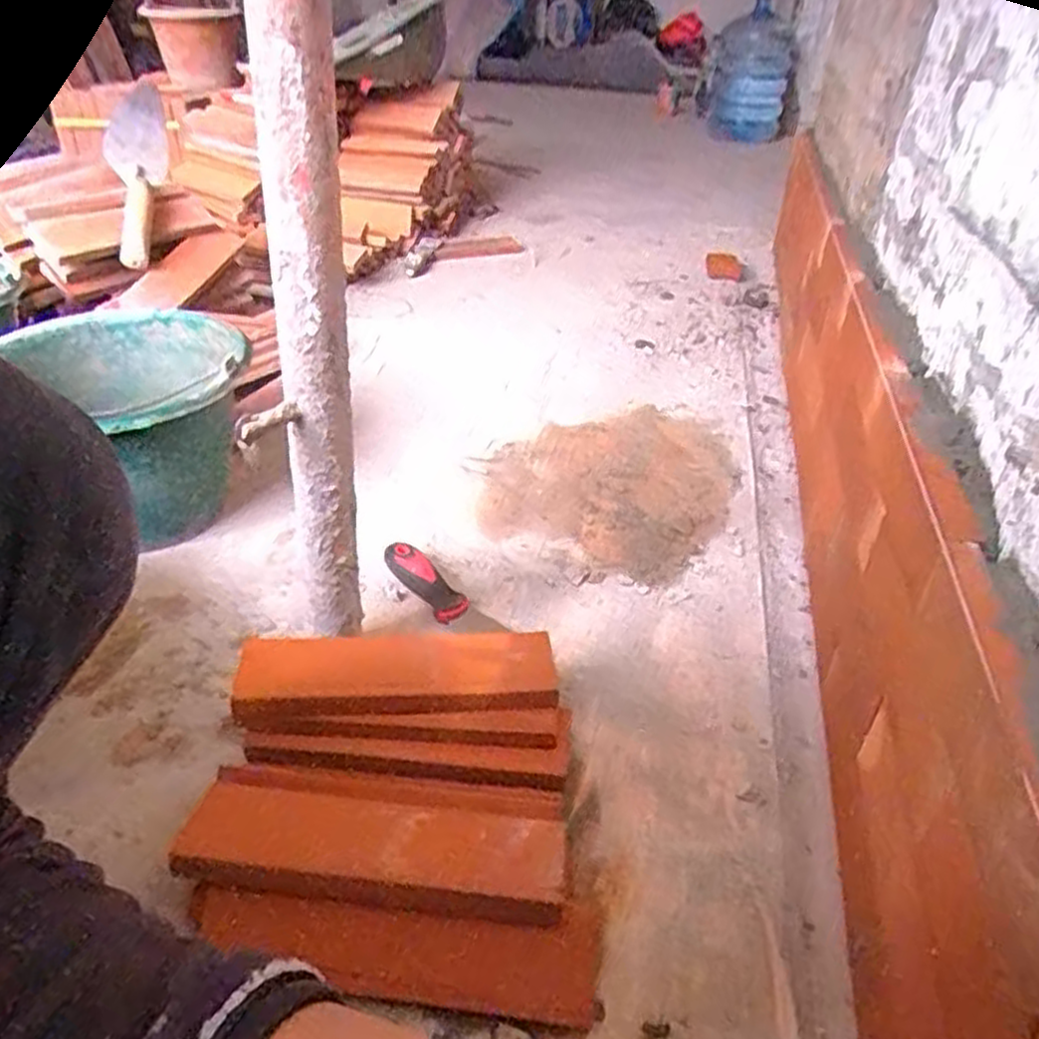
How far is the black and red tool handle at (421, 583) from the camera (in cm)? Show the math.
Endpoints: (389, 544), (460, 618)
True span ≈ 10.0 cm
Span in the image = √((460 − 389)² + (618 − 544)²) = 103 px
Focal length ≈ 770 px
Distance = focal length × true span ÷ span in the image = 770 × 10.0 ÷ 103 = 74.8 cm
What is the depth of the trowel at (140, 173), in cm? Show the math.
Endpoints: (130, 89), (147, 266)
True span ≈ 25.7 cm
Span in the image = √((147 − 130)² + (266 − 89)²) = 178 px
Distance = focal length × true span ÷ span in the image = 770 × 25.7 ÷ 178 = 111.2 cm
